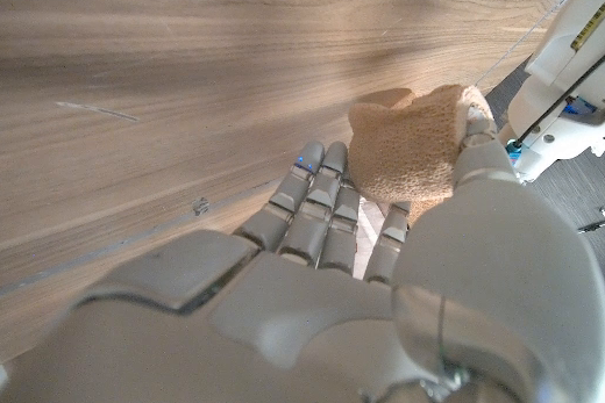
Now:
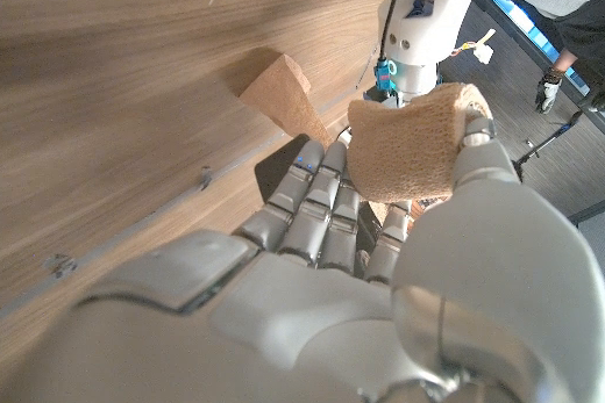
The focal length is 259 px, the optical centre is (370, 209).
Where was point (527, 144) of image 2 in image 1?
[600, 212]
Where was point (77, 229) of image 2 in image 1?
[222, 182]
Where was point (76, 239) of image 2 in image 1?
[217, 190]
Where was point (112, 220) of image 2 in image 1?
[243, 181]
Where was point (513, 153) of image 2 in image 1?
[580, 216]
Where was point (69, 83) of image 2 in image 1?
[278, 79]
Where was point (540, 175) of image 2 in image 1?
out of view
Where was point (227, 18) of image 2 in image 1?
[388, 46]
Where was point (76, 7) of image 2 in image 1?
[310, 29]
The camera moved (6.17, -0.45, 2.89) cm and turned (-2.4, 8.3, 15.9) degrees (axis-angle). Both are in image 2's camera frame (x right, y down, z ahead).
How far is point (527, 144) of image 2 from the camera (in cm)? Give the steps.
Match in image 1: (600, 212)
Lens distortion: small
Corrected for the turn = (600, 212) rotated by (2.4, -8.3, -15.9) degrees = (533, 150)
Shift in x = 533 - 527 = 6 px, too small to triangulate
Depth ≈ 180.6 cm
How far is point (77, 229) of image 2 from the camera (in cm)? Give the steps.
Match in image 1: (222, 182)
Lens distortion: small
Corrected for the turn = (222, 182) rotated by (2.4, -8.3, -15.9) degrees = (164, 219)
Shift in x = 164 - 77 = 87 px
Pixels from centre = 164 - 370 = -206 px
Depth = (focal length * move right - pixels from centre * move ahead) / shift = (259 * 6.17 - (-206) * 2.89) / 87 = (1598.03 - (-595.34)) / 87 = 2193.37 / 87 = 25.2 cm
